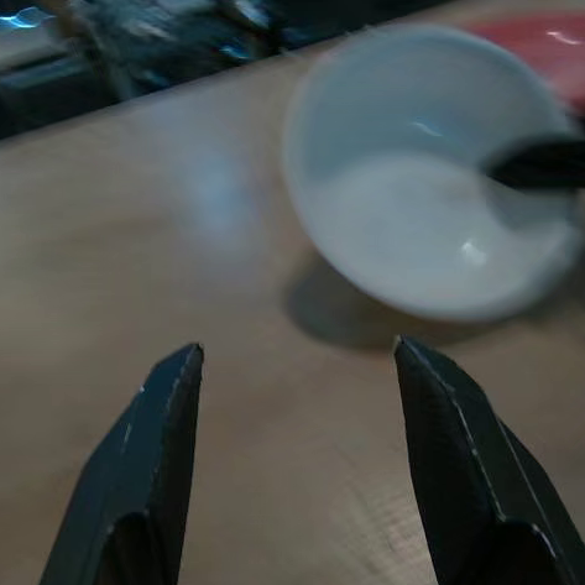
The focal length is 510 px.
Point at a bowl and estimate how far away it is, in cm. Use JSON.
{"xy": [422, 234], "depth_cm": 25.4}
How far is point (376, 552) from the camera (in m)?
0.177
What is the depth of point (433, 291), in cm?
23.6
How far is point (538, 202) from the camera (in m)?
0.241
